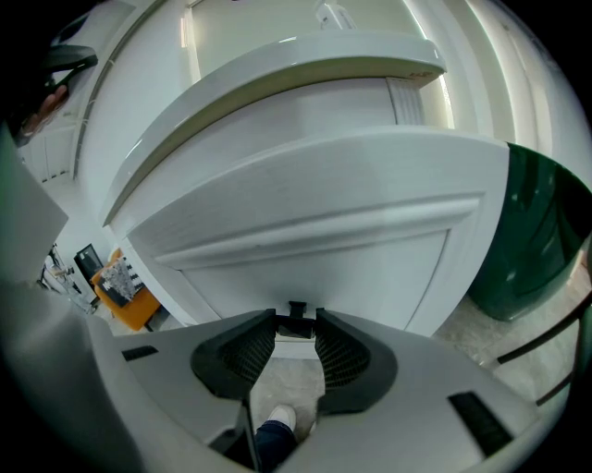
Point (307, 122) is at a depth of 14.2 centimeters.
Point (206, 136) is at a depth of 15.7 centimeters.
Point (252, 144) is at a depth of 16.5 centimeters.
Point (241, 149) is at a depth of 16.9 centimeters.
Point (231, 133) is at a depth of 15.7 centimeters.
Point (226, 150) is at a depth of 17.1 centimeters.
